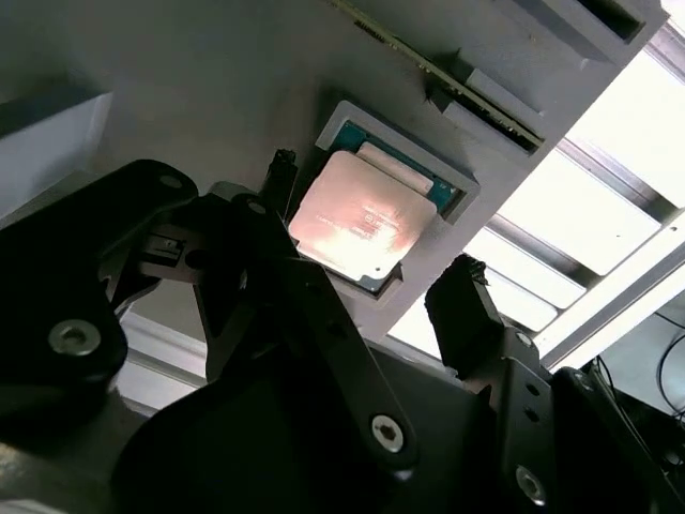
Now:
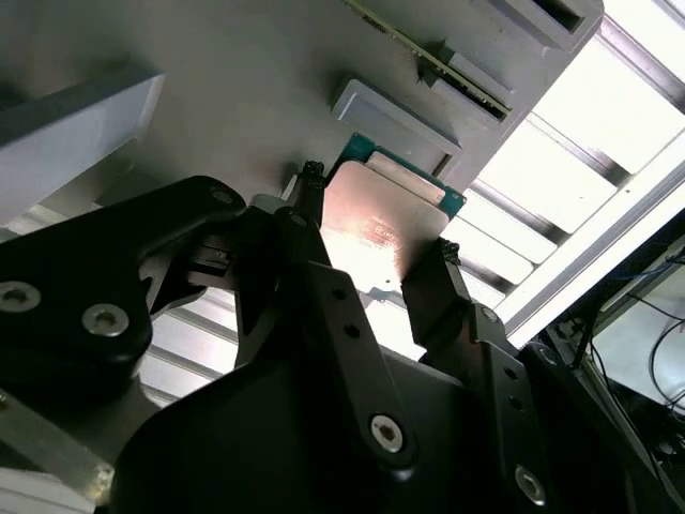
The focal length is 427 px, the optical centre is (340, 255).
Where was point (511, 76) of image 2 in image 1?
[540, 95]
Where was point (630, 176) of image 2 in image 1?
[677, 210]
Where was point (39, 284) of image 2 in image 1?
on the gripper
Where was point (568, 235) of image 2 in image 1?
[601, 277]
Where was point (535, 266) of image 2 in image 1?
[560, 311]
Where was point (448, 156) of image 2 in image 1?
[463, 193]
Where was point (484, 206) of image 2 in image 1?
[502, 245]
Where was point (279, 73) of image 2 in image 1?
[253, 91]
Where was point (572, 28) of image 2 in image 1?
[628, 36]
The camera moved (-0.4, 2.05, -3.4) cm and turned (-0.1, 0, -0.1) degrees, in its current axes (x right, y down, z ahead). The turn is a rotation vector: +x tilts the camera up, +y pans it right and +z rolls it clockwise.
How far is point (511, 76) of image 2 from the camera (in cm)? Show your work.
In image 1: (540, 95)
Lens distortion: small
With the camera's turn undone = (540, 95) rotated by (0.1, 0, 0.1) degrees = (540, 94)
Disparity in x = 540 - 511 = 29 px
Pixels from centre = 540 - 340 = 200 px
Depth = (focal length * move right - pixels from centre * move ahead) / disparity = (427 * (-0.4) - 200 * (-3.4)) / 29 = (-170.8 - (-680)) / 29 = 509.2 / 29 = 17.6 cm
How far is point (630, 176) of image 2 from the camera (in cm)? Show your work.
In image 1: (677, 210)
Lens distortion: small
With the camera's turn undone = (677, 210) rotated by (0.1, 0, 0.1) degrees = (677, 210)
Disparity in x = 677 - 630 = 47 px
Pixels from centre = 677 - 340 = 337 px
Depth = (focal length * move right - pixels from centre * move ahead) / disparity = (427 * (-0.4) - 337 * (-3.4)) / 47 = (-170.8 - (-1145.8)) / 47 = 975 / 47 = 20.7 cm
